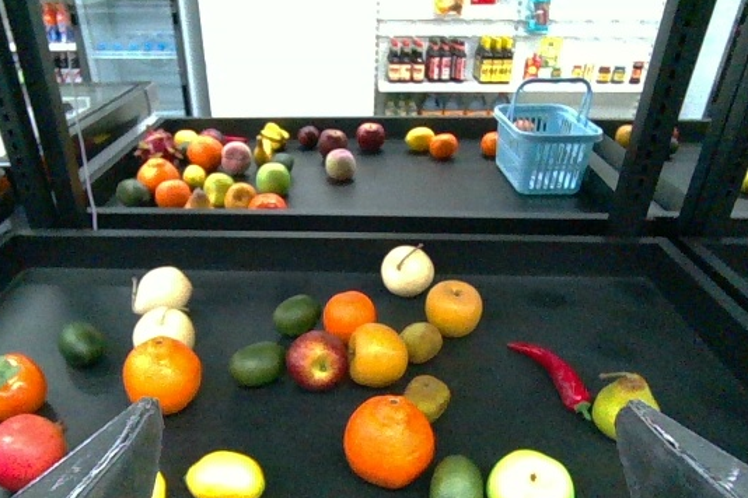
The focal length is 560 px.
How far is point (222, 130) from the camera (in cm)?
185.5
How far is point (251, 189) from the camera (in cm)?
131.9
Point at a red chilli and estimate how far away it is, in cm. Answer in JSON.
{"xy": [568, 378], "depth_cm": 73.4}
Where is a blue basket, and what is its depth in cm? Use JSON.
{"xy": [548, 146], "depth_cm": 133.4}
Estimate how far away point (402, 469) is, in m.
0.576
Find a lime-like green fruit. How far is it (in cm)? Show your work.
Pixel: (458, 493)
Opposite edges: (429, 495), (485, 495)
Apparent size = 485 - 429 = 56 px
Real size ≈ 5.6 cm
Depth = focal length · real size / apparent size = 560 · 5.6 / 56 = 56.0 cm
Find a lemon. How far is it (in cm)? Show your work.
Pixel: (224, 479)
Opposite edges: (185, 480), (265, 480)
Apparent size = 265 - 185 = 80 px
Real size ≈ 8.4 cm
Depth = focal length · real size / apparent size = 560 · 8.4 / 80 = 58.8 cm
